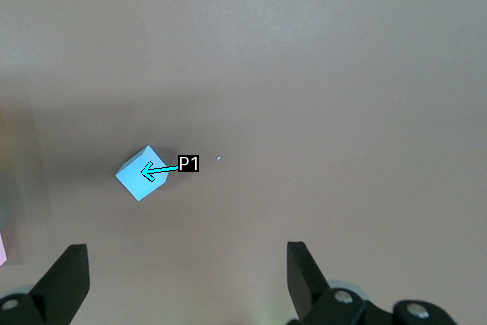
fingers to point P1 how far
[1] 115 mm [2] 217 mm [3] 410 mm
[3]
